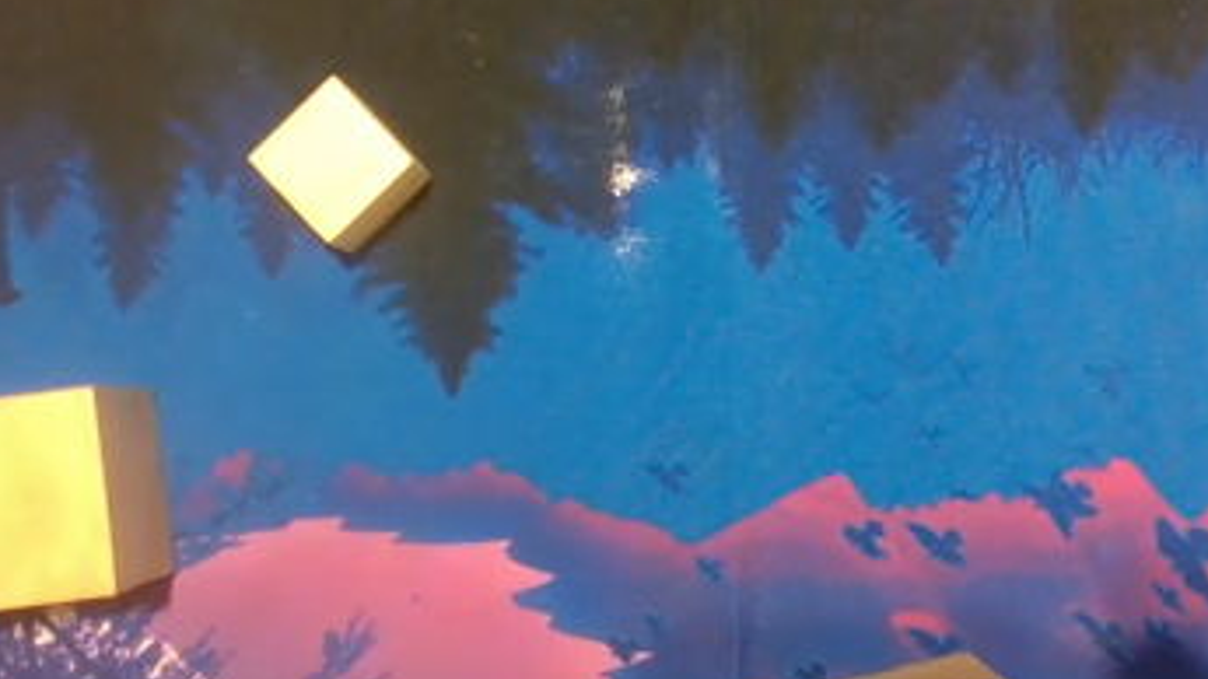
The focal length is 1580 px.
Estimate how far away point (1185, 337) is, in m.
0.42
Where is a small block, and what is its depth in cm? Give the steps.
Location: (330, 159)
Edges: (288, 117), (390, 218)
Apparent size = sqrt((390 - 288)^2 + (218 - 117)^2) = 144 px
True size ≈ 3.5 cm
Depth = focal length * true size / apparent size = 1580 * 3.5 / 144 = 38.4 cm
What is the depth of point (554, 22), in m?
0.42
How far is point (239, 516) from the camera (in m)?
0.42
